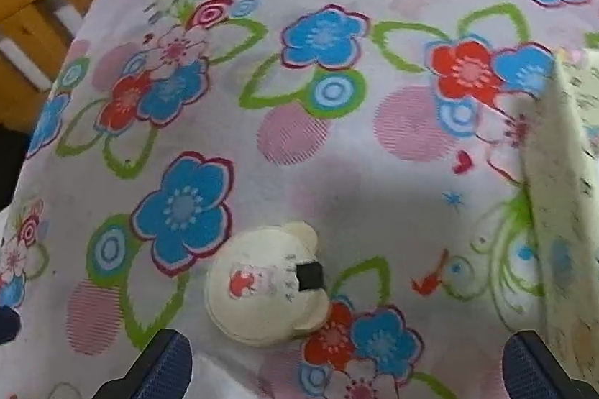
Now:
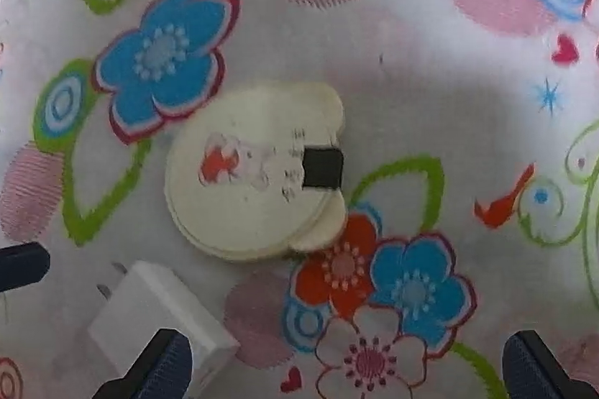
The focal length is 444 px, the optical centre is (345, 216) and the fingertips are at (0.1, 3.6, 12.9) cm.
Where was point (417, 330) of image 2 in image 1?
[388, 369]
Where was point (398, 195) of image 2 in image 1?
[361, 285]
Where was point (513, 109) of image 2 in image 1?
[430, 213]
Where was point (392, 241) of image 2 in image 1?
[362, 315]
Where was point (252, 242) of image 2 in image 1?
[271, 330]
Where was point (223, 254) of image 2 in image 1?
[253, 342]
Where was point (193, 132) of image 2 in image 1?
[219, 264]
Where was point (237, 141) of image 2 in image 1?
[251, 267]
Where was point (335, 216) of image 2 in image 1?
[322, 306]
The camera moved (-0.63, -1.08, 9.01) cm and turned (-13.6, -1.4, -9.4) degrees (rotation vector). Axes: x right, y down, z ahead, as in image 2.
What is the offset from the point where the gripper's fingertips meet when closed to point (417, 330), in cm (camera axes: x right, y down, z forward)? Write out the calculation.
In image 1: (388, 369)
Lens distortion: too large to triangulate
Depth by eye ≈ 15.5 cm
Right of the camera = (x − centre x) × depth ÷ focal length = (417 − 345) × 15.5 ÷ 444 = 2.5 cm
Down from the camera = (y − centre y) × depth ÷ focal length = (330 − 216) × 15.5 ÷ 444 = 4.0 cm
From the fingertips = (right, down, depth) − fingertips = (2.5, 4.0, 15.5) − (0.1, 3.6, 12.9) = (2.4, 0.4, 2.6) cm
Would the fingertips close on that exact spot? no
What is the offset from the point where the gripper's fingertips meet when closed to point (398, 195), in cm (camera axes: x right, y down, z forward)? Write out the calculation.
In image 1: (361, 285)
Lens distortion: small
Corrected for the turn = (361, 285) rotated by (13.6, 1.4, 9.4) degrees = (369, 182)
Disparity in x = 369 − 398 = -29 px
Pixels from centre = 369 − 345 = 24 px
Depth = (focal length × move right − pixels from centre × move ahead) ÷ disparity = (444 × (-0.63) − 24 × 9.01) ÷ (-29) = (-279.72 − 216.24) ÷ (-29) = -495.96 ÷ (-29) = 17.1 cm
Right of the camera = (x − centre x) × depth ÷ focal length = (398 − 345) × 17.1 ÷ 444 = 2.0 cm
Down from the camera = (y − centre y) × depth ÷ focal length = (195 − 216) × 17.1 ÷ 444 = -0.8 cm
From the fingertips = (right, down, depth) − fingertips = (2.0, -0.8, 17.1) − (0.1, 3.6, 12.9) = (1.9, -4.4, 4.2) cm
Would the fingertips close on that exact spot? no
